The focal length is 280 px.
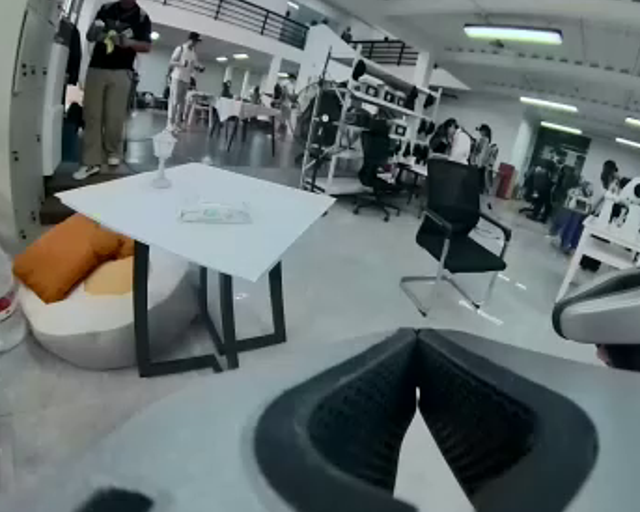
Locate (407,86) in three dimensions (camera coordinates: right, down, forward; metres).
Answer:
(1.191, -2.501, 3.546)

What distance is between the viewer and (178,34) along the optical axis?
585.4cm

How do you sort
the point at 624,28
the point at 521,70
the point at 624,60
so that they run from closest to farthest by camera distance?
the point at 624,28 → the point at 624,60 → the point at 521,70

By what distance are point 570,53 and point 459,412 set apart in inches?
188.79

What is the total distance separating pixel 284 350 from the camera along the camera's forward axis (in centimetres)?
146.5

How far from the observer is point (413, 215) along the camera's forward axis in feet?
12.325

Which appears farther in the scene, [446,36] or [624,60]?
[446,36]

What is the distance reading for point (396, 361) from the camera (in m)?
0.100

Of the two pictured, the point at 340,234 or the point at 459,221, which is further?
the point at 340,234

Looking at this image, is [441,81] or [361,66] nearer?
[361,66]

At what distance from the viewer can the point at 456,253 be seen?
1.633 meters

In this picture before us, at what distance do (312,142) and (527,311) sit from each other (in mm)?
3227

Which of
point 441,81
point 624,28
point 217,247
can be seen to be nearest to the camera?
point 217,247

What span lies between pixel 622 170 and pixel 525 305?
14.151ft

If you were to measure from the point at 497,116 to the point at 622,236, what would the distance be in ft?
11.646

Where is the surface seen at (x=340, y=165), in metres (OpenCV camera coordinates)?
(0.249, -1.252, 3.837)

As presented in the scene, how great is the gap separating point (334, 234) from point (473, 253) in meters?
1.431

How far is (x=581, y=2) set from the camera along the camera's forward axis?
1.157 m

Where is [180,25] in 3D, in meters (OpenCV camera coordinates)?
(-3.864, -5.211, 5.547)

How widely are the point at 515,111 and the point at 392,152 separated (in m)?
2.557

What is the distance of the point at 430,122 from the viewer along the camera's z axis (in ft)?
13.018

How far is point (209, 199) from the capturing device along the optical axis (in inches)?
38.61

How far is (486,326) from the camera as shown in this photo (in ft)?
5.685
